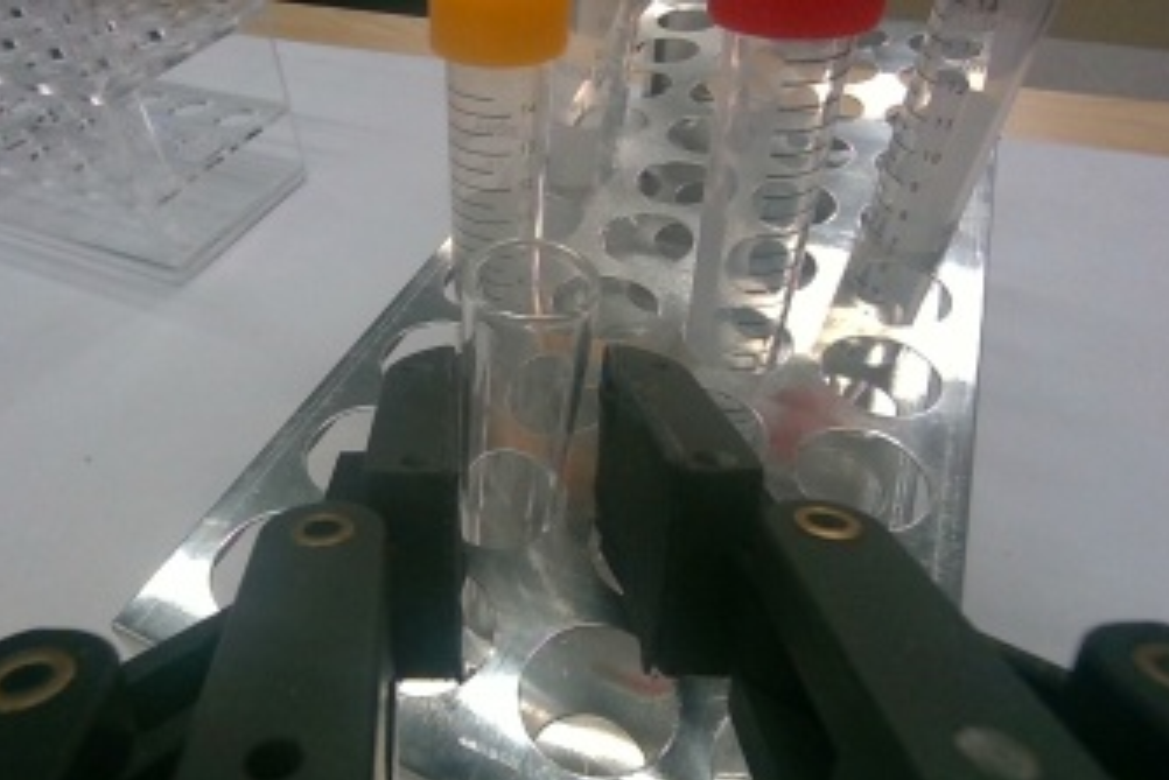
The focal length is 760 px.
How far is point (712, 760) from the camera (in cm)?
8.6
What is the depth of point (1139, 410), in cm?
21.3
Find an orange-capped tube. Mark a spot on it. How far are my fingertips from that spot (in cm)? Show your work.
Where the fingertips would meet: at (535, 464), depth: about 11.2 cm
Orange-capped tube: at (498, 43), depth: about 10.7 cm
Forward = object depth - fingertip depth = 10.7 - 11.2 = -0.5 cm
Right of the fingertips: about -0.5 cm
Down from the fingertips: about -6.0 cm
Distance = sqrt(forward^2 + right^2 + down^2) = sqrt((-0.5)^2 + (-0.5)^2 + (-6.0)^2) = 6.0 cm
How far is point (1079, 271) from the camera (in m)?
0.255
